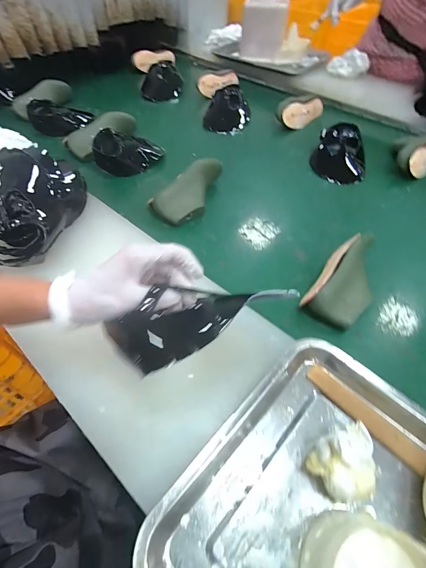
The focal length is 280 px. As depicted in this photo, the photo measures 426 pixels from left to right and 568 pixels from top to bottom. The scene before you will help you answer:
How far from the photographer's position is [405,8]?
0.771m

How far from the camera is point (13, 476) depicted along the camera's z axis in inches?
13.02

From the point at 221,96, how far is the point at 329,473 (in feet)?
3.095

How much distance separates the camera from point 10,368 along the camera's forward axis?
454 millimetres

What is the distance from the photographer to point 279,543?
24.5cm

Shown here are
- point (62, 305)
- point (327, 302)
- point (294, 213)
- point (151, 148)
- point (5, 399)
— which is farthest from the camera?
point (151, 148)

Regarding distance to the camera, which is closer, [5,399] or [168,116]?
[5,399]

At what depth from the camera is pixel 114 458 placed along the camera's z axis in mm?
285

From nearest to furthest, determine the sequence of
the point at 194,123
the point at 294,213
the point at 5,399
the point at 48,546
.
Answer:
the point at 48,546 → the point at 5,399 → the point at 294,213 → the point at 194,123

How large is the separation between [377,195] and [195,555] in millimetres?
714

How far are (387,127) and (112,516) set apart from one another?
1112 mm

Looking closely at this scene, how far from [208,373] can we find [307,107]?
2.764 ft

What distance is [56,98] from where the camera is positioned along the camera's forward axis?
0.923 metres

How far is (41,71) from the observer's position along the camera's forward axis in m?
0.891

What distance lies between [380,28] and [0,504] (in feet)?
4.474

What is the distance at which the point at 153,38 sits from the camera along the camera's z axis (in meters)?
1.117

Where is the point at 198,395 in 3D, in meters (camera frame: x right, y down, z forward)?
(-0.017, 0.130, 0.327)

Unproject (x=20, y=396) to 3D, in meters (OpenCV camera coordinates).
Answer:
(-0.352, 0.206, 0.515)

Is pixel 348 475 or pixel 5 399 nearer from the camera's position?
pixel 348 475

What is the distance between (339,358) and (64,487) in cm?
36.8

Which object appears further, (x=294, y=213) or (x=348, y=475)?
(x=294, y=213)

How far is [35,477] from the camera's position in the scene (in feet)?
1.104

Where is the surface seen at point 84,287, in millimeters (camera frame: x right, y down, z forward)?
(-115, 3, 252)
